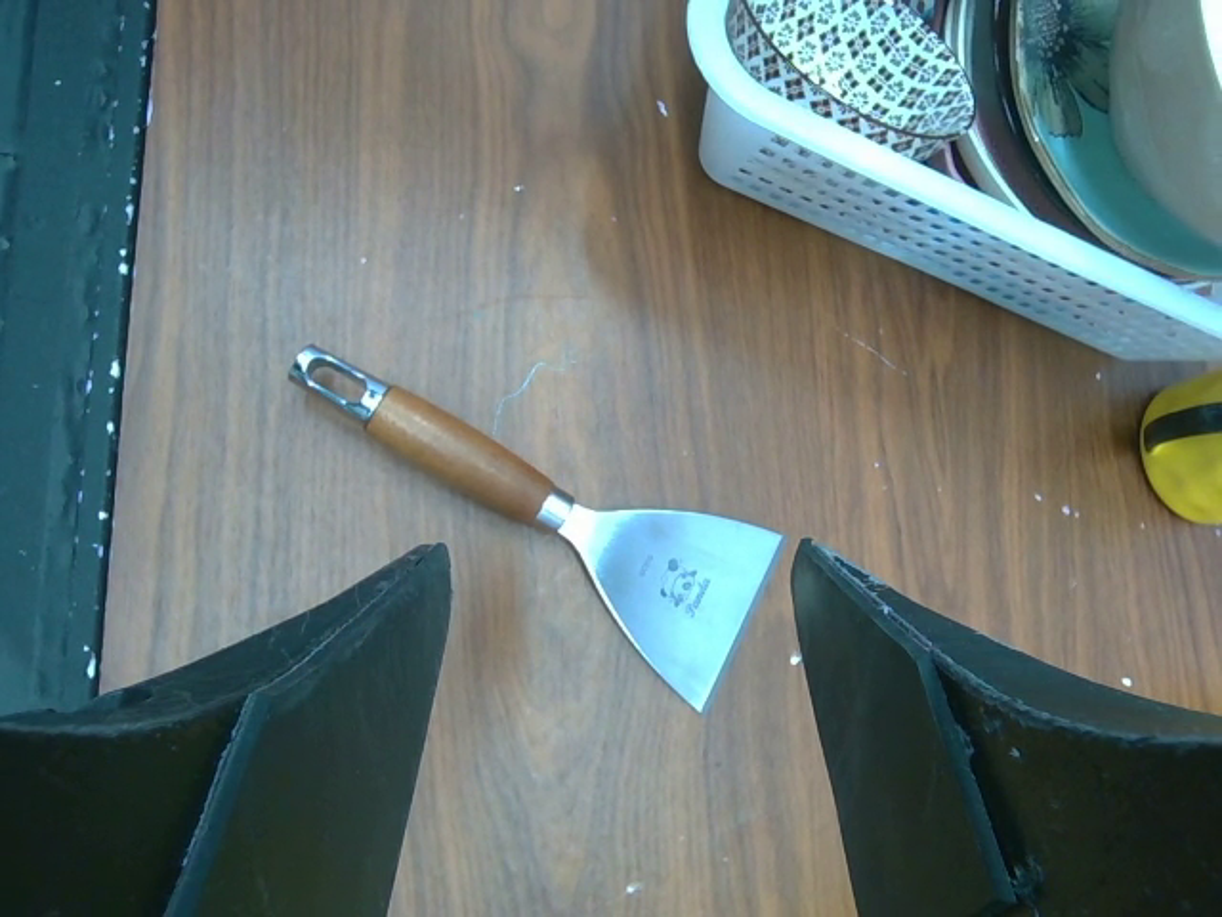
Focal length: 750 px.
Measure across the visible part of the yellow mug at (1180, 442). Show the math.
Physical span ~ 7.1 cm
Endpoints: (1180, 384), (1180, 514)
Apparent span = 514 - 384 = 130 px
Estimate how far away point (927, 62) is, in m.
0.319
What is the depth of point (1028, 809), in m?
0.063
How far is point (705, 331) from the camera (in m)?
0.362
